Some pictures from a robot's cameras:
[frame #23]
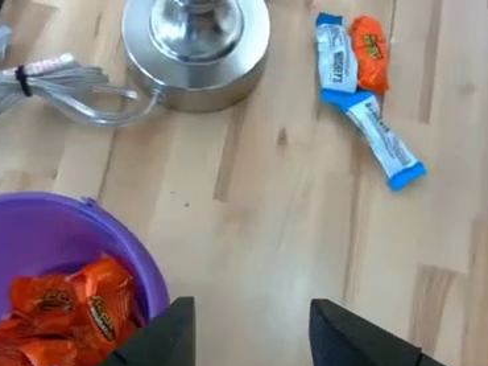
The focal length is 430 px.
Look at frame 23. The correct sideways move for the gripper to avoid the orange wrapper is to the left.
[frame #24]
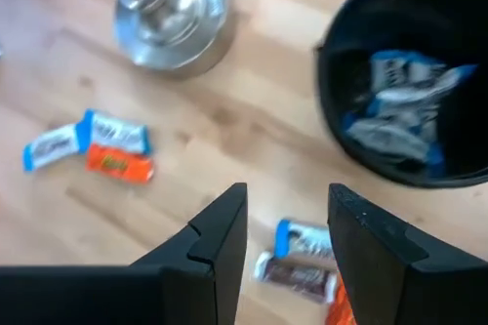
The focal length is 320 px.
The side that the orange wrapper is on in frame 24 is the left.
